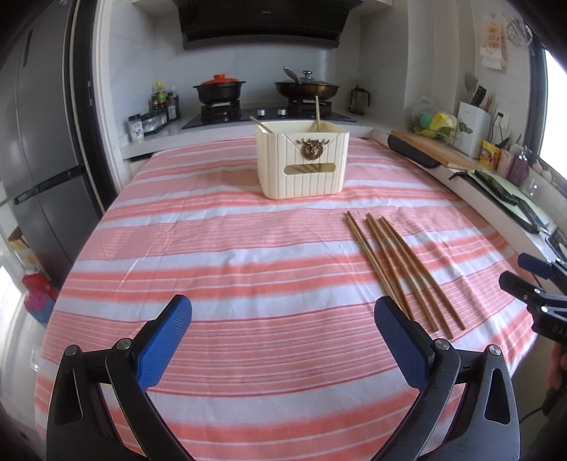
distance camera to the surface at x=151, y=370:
6.0 cm
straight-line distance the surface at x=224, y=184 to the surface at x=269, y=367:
36.9 cm
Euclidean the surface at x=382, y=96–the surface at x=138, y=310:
133.3 cm
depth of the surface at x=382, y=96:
93.6 cm
